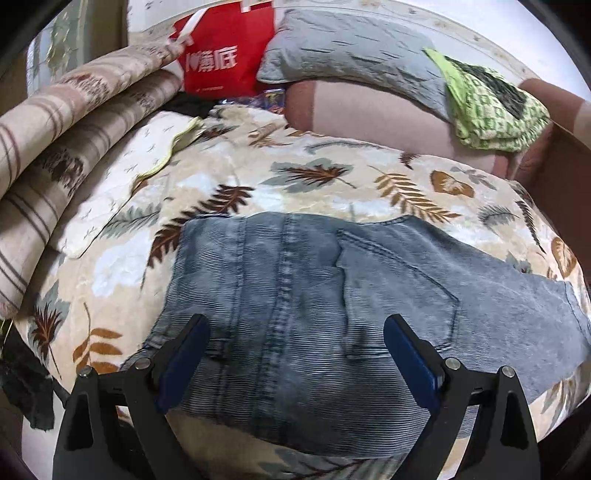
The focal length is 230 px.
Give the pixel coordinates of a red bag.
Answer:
(225,52)

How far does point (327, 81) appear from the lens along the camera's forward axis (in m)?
0.52

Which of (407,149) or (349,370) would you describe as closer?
(349,370)

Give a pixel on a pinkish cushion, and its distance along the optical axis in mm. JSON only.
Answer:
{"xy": [369, 115], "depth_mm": 539}

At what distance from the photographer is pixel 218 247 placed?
185mm

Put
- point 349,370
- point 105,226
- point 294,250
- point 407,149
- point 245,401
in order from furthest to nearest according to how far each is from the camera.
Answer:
point 407,149 → point 105,226 → point 294,250 → point 349,370 → point 245,401

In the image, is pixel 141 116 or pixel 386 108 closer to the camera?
pixel 141 116

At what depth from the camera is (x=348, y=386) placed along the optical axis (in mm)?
116

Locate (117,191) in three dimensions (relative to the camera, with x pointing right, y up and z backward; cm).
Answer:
(-30.2, 10.7, -29.0)

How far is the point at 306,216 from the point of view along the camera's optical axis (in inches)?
8.36

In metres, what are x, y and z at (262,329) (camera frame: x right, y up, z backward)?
(-0.021, -0.050, -0.142)

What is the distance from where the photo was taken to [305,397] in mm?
110

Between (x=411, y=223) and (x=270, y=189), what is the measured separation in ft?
0.66

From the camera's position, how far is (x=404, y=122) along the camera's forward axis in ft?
1.72

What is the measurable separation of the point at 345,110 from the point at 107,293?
0.68 meters

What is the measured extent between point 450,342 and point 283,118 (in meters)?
0.67

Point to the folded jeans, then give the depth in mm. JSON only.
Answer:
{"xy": [325, 310], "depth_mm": 153}

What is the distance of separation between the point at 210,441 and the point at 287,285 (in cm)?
13.3

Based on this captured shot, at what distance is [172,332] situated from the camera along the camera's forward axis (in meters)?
0.14

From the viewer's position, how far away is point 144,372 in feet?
0.20

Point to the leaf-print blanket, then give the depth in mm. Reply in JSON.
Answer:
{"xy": [296, 177], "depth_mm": 357}
